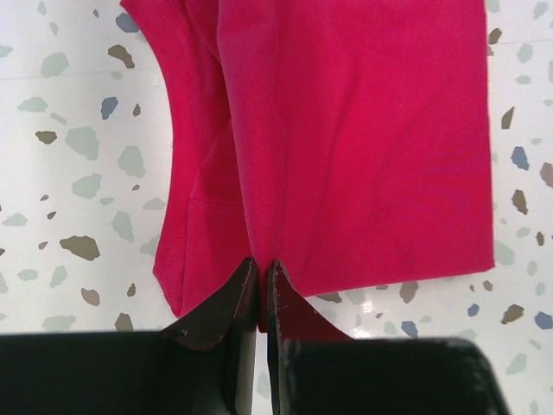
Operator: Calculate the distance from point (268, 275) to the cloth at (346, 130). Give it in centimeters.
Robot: 13.7 centimetres
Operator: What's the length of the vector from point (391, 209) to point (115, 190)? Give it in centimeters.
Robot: 18.3 centimetres
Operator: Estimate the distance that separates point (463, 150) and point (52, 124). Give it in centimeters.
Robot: 27.5 centimetres
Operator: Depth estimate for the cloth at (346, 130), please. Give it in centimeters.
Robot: 22.5 centimetres
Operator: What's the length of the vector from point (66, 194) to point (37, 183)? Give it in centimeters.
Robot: 1.9 centimetres
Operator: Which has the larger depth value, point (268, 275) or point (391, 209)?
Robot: Point (391, 209)
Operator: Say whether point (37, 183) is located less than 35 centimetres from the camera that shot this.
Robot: Yes
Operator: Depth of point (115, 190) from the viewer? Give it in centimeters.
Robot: 21.6 centimetres
